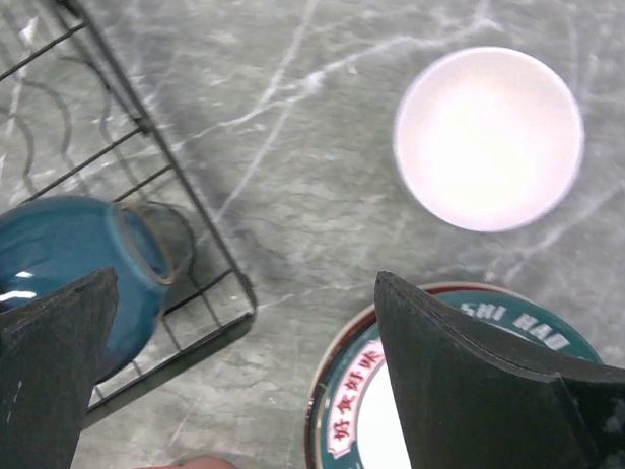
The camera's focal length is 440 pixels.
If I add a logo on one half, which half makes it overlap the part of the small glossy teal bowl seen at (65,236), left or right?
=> Left
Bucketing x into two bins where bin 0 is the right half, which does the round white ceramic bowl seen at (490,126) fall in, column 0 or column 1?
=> Column 0
